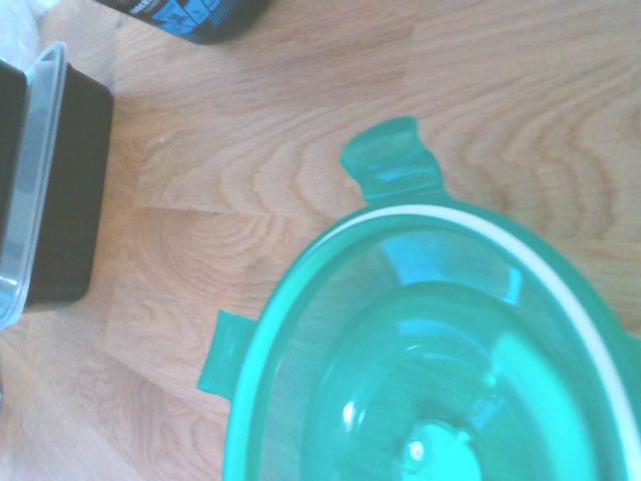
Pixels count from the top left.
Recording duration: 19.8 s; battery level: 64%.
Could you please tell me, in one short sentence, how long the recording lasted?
The recording lasted 19.8 s.
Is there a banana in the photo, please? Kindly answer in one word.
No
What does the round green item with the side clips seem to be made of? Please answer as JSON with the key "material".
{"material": "plastic"}
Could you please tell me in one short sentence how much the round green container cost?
I'm afraid I can't tell its price from the photo.
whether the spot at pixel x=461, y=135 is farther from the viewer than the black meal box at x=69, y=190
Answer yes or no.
No
